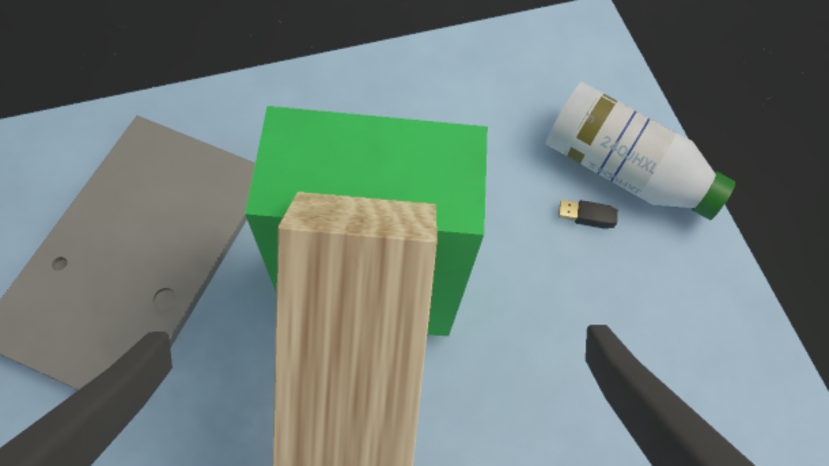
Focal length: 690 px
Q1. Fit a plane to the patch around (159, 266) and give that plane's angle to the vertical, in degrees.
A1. about 90 degrees

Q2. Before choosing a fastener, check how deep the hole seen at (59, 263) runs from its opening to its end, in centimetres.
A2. about 0.5 centimeters

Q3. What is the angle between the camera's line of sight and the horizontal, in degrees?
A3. about 66 degrees

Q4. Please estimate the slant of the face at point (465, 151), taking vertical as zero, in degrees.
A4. about 90 degrees

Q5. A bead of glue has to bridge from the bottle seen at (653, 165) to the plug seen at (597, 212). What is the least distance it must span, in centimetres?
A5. about 1.5 centimeters

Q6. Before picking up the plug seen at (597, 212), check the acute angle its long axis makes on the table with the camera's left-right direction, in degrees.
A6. about 10 degrees

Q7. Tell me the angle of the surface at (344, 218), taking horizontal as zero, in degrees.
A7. about 44 degrees

